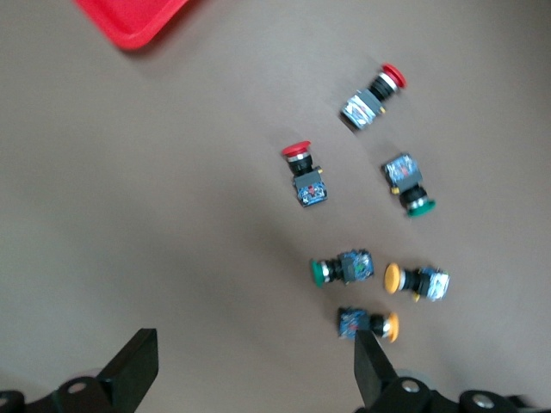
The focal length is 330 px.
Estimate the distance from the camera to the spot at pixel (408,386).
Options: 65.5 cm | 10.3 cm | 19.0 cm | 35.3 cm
10.3 cm
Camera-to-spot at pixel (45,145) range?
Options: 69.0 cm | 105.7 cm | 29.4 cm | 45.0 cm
45.0 cm
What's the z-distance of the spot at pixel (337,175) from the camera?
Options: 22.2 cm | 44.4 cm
44.4 cm
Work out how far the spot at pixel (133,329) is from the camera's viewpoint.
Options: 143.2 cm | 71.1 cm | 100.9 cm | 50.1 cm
50.1 cm
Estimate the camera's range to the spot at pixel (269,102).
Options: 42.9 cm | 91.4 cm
42.9 cm
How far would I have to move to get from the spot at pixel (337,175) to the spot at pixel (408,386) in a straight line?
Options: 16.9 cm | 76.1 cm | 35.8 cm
35.8 cm
